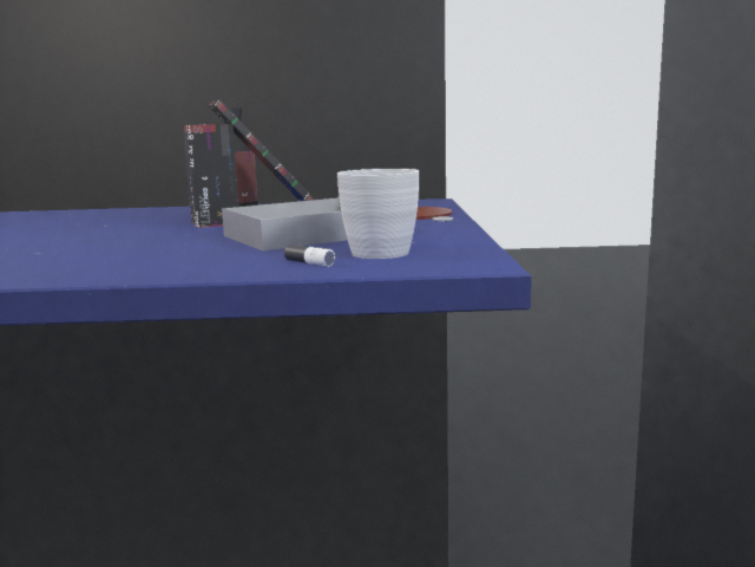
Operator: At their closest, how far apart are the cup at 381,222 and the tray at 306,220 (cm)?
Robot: around 5.0 cm
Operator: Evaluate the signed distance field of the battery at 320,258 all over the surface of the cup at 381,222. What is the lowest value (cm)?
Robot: around 3.3 cm
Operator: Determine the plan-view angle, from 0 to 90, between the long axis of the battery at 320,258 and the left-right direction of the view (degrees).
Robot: around 40 deg
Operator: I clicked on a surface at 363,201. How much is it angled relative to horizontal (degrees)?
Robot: around 85 deg
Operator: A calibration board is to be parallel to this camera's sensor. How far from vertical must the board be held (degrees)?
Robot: around 13 deg
